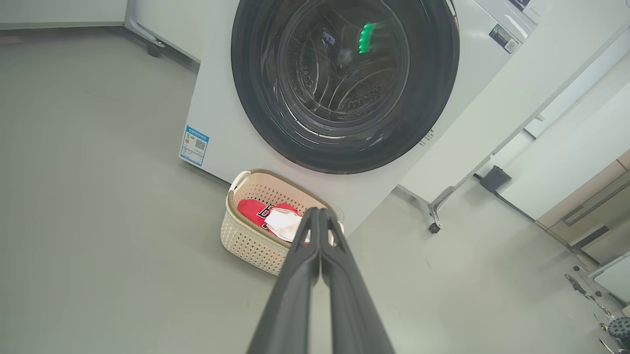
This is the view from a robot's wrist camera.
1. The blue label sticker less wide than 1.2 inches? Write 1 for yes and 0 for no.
0
